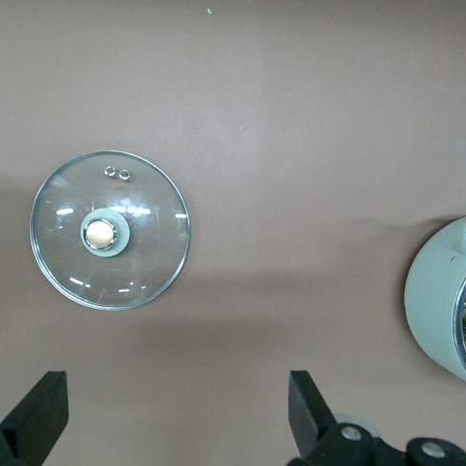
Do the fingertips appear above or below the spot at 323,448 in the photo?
above
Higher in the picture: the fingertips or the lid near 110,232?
the lid near 110,232
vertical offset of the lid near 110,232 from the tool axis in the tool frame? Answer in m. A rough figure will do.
0.04m up
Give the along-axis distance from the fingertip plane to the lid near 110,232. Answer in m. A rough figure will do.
0.34m
